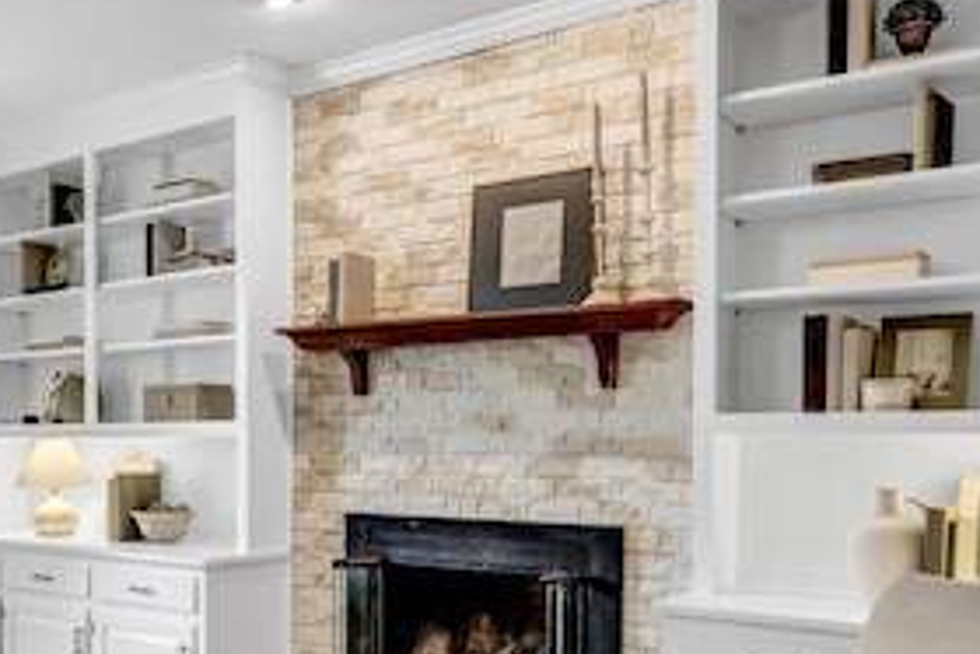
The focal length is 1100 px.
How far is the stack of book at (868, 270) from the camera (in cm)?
274.8
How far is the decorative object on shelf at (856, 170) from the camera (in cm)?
277.7
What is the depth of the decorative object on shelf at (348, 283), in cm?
380.3
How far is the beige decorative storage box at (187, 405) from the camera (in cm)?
423.8
